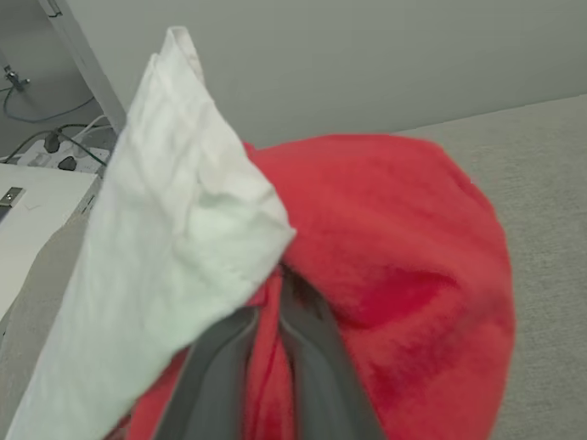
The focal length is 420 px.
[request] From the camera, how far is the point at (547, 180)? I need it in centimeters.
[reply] It's 28.4 cm away.
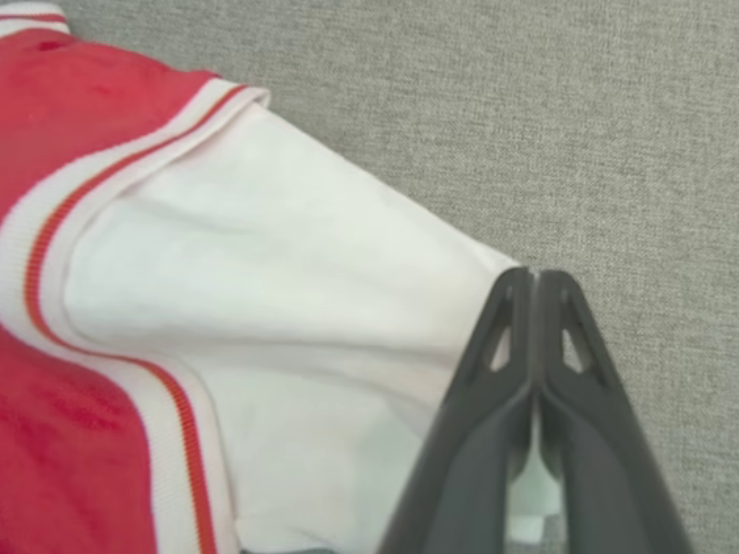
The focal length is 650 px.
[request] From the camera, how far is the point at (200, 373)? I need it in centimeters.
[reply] It's 16.1 cm away.
